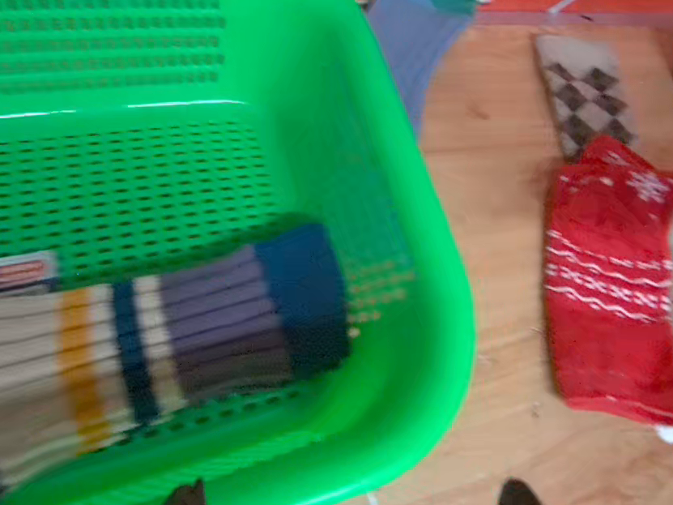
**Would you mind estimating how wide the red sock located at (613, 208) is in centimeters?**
about 8.6 centimeters

